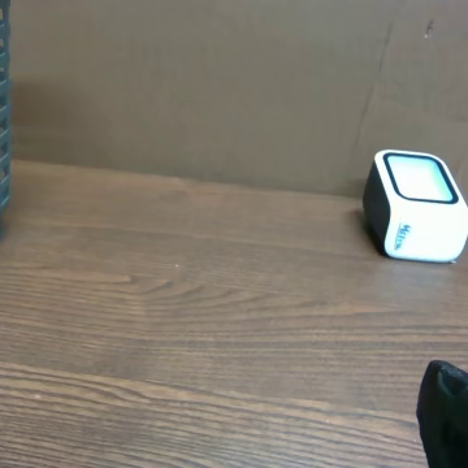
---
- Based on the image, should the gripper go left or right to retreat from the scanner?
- Left
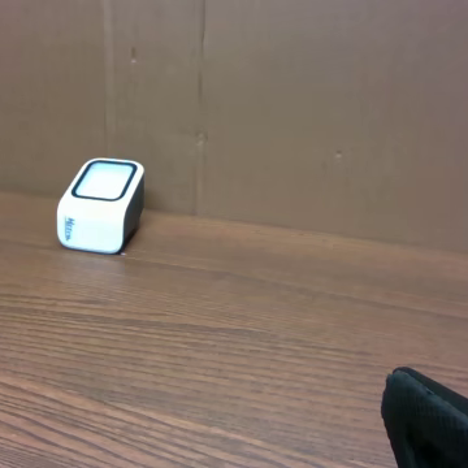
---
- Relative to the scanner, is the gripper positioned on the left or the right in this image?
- Right
